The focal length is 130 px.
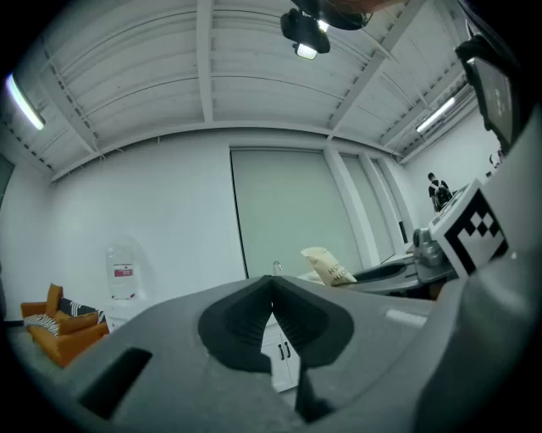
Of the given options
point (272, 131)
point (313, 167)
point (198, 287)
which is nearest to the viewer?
point (198, 287)

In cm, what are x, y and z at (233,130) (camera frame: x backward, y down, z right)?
(-161.1, -123.1, -54.9)

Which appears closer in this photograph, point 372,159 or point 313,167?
point 313,167

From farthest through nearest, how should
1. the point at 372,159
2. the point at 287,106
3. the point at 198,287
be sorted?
the point at 372,159, the point at 287,106, the point at 198,287

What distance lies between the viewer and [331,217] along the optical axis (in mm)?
1736

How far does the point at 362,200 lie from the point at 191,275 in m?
2.757

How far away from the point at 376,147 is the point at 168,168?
420.9 centimetres

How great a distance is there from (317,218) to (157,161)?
7.141 feet

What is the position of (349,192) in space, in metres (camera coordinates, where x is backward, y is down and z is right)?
(-1.797, -0.361, 1.215)

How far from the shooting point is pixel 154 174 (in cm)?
114.1

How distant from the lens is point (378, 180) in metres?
2.183

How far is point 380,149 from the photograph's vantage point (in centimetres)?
259.7

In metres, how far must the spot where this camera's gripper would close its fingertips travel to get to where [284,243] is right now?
1.360

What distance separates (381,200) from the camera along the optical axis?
2.153 meters

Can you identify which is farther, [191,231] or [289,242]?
[289,242]

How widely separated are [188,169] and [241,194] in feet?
2.279

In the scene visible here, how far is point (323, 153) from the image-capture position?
215.9cm

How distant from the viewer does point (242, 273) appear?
1068 millimetres

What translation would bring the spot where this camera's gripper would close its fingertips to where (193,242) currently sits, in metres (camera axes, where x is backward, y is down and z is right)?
(-0.940, 0.192, -0.717)

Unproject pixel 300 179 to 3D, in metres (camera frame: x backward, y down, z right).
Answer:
(-1.819, -0.528, 0.425)

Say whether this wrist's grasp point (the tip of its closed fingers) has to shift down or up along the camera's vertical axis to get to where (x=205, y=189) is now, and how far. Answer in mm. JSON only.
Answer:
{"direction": "up", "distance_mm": 323}

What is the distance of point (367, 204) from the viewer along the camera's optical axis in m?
2.067

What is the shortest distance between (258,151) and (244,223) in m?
1.142

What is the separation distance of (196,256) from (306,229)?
1.254 m

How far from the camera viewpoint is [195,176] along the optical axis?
4.138ft

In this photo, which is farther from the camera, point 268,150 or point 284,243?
point 268,150

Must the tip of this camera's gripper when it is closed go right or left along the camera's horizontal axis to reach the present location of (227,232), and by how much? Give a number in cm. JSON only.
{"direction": "left", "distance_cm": 42.0}
